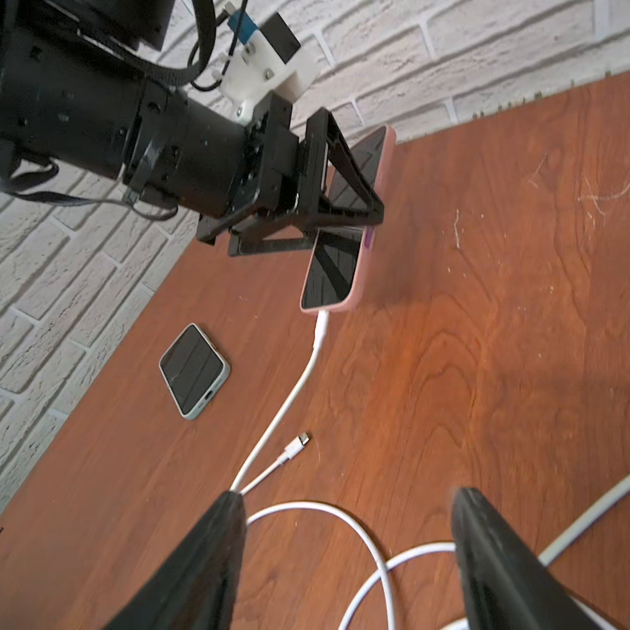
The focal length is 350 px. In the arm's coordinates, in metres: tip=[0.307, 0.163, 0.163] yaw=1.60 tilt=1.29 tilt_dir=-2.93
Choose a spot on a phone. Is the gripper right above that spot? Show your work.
Phone: pixel (334, 268)
Going straight down, the gripper lands at: (497, 595)
Error right in the picture ≈ -0.050 m
Error up in the picture ≈ 0.181 m
Picture right, in the arm's axes = (cos(yaw), sin(yaw)) = (cos(1.60), sin(1.60)) = (-0.029, 1.000)
Picture up, in the arm's axes = (-sin(yaw), cos(yaw)) = (-1.000, -0.029)
Move = error right × picture right + error up × picture up = -0.050 × (-0.029, 1.000) + 0.181 × (-1.000, -0.029) = (-0.180, -0.055) m
New position = tip + move = (0.307, 0.163) + (-0.180, -0.055) = (0.127, 0.108) m
Distance to move = √((-0.180)² + (-0.055)²) = 0.188 m
Lined up (within 0.02 m)? 0.188 ≥ 0.02, so no
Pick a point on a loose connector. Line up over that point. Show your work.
Loose connector: pixel (298, 440)
Going straight down, the gripper lands at: (497, 595)
Error right in the picture ≈ -0.140 m
Error up in the picture ≈ 0.108 m
Picture right, in the arm's axes = (cos(yaw), sin(yaw)) = (cos(1.60), sin(1.60)) = (-0.029, 1.000)
Picture up, in the arm's axes = (-sin(yaw), cos(yaw)) = (-1.000, -0.029)
Move = error right × picture right + error up × picture up = -0.140 × (-0.029, 1.000) + 0.108 × (-1.000, -0.029) = (-0.104, -0.143) m
New position = tip + move = (0.307, 0.163) + (-0.104, -0.143) = (0.203, 0.020) m
Distance to move = √((-0.104)² + (-0.143)²) = 0.177 m
Lined up before moving (within 0.02 m)? 0.177 ≥ 0.02, so no
